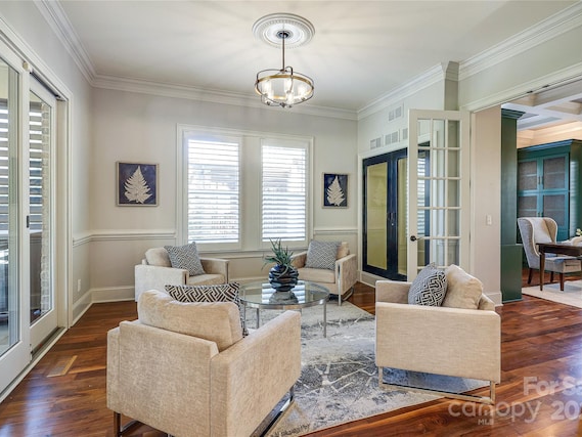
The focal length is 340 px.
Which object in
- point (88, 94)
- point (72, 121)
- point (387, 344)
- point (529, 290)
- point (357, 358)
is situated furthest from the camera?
point (529, 290)

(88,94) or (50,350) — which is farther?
(88,94)

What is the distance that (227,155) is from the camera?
5096 millimetres

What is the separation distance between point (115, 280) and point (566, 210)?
26.4 feet

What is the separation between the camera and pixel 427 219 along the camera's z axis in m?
4.17

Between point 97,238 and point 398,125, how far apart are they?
14.3 ft

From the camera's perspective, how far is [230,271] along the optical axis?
16.9ft

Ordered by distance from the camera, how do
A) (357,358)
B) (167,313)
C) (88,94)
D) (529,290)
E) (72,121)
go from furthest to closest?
(529,290), (88,94), (72,121), (357,358), (167,313)

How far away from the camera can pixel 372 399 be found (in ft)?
7.20

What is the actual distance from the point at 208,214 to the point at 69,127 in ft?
6.59

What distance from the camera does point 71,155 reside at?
11.7 feet

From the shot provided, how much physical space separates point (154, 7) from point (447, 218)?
3650 mm

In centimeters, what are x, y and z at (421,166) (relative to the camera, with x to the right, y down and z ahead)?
(157, -62, 401)

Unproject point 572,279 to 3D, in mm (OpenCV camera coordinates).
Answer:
(4954, 1081, 5822)

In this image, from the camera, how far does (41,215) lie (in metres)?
3.19

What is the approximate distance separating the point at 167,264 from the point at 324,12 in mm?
3230

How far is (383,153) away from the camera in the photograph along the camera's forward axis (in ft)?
17.0

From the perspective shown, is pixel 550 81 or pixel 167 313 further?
pixel 550 81

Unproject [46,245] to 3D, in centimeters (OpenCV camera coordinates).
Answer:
(-230, 25, 328)

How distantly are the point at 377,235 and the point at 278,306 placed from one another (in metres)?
3.05

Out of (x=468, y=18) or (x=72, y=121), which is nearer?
(x=468, y=18)

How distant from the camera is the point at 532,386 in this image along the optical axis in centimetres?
236

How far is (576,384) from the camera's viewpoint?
7.83 ft
